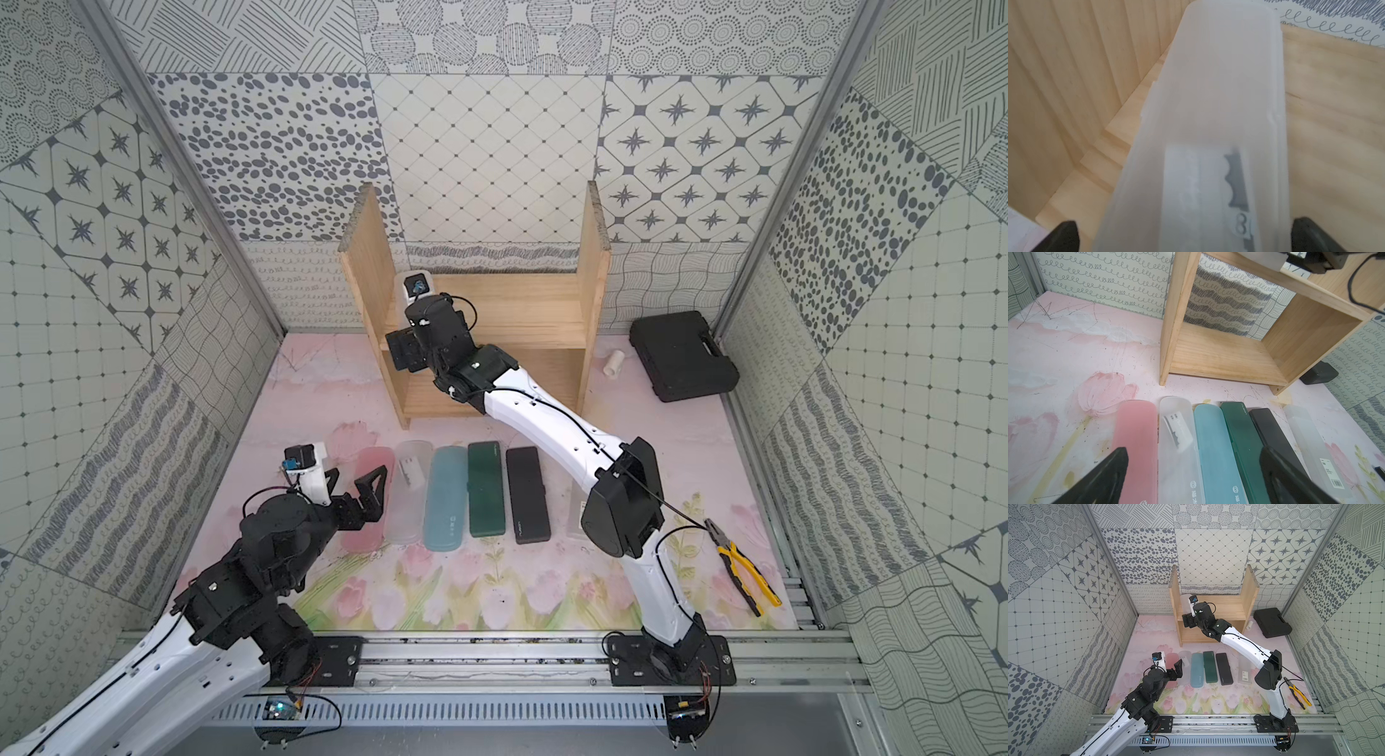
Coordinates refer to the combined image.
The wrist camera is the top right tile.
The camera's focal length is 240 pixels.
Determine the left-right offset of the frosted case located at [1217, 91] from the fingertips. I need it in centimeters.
Right 2.0 cm.
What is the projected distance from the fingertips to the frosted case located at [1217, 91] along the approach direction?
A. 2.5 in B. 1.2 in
A
